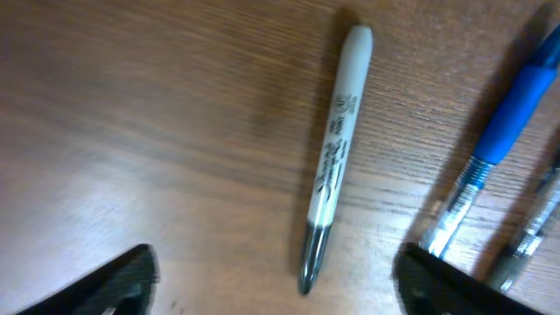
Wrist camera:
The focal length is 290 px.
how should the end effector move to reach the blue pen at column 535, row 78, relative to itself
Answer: Right 9.9 cm, up 5.2 cm, forward 4.0 cm.
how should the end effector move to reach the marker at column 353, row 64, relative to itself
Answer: Right 2.8 cm, up 5.7 cm, forward 4.0 cm.
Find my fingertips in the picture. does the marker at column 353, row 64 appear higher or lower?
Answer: Higher.
